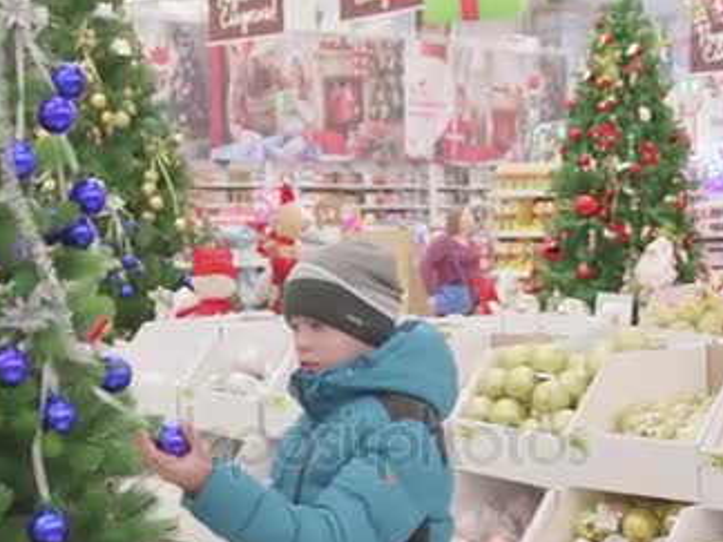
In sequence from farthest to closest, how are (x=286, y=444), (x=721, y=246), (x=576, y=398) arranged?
(x=721, y=246) > (x=576, y=398) > (x=286, y=444)

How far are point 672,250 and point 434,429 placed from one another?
5.77m

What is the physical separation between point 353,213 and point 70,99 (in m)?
12.2

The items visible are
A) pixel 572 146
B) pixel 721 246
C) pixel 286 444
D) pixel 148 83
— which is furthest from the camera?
pixel 721 246

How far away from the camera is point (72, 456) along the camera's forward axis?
1967 mm

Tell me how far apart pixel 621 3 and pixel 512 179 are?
16.1 ft

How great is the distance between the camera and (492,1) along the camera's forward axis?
258 inches

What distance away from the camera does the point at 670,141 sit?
8.32 metres

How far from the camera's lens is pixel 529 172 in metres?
12.9

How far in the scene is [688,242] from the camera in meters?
8.35

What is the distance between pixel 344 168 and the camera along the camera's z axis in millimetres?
17389

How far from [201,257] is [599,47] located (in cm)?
277

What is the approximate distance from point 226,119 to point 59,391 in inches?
573

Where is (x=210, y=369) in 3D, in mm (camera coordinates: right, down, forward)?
(-515, 336, 5318)

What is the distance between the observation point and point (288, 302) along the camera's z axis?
240 cm

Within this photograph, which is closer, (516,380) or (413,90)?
(516,380)

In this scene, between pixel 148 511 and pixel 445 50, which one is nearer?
pixel 148 511

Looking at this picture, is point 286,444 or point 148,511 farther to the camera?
point 286,444

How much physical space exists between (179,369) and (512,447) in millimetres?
1969

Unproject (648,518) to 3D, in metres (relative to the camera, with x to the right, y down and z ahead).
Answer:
(0.70, 0.60, 3.75)

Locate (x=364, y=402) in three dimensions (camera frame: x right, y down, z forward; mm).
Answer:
(5, 197, 2317)

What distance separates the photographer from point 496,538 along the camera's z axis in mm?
3996

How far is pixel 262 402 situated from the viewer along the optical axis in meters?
4.71
